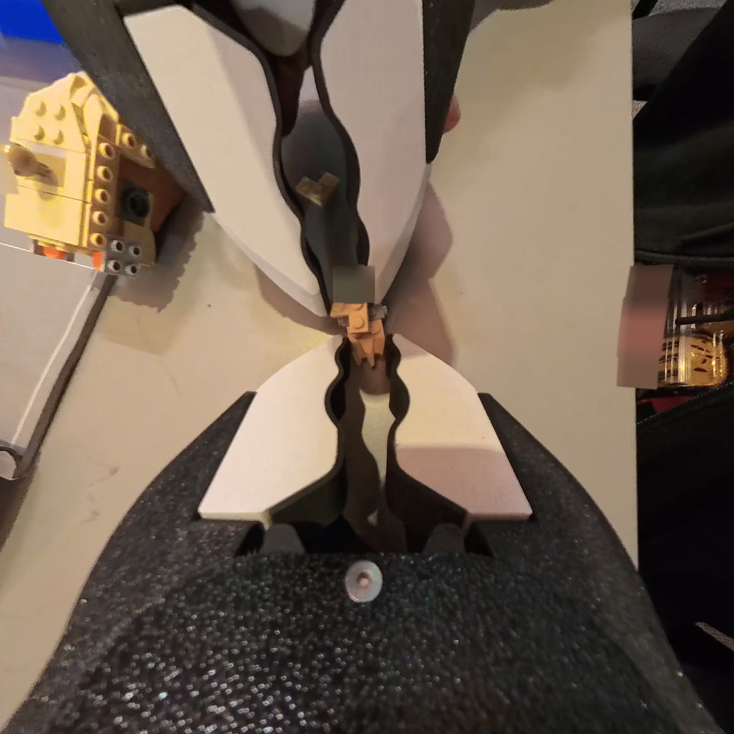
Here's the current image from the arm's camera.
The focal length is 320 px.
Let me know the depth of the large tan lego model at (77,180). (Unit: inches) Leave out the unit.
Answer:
4.5
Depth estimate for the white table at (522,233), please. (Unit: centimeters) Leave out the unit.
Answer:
15.3
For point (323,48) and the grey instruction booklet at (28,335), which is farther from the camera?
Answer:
grey instruction booklet at (28,335)
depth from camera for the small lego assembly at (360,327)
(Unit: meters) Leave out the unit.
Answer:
0.131
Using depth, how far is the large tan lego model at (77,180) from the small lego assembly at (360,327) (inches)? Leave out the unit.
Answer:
4.6
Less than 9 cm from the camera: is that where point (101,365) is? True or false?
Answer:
False
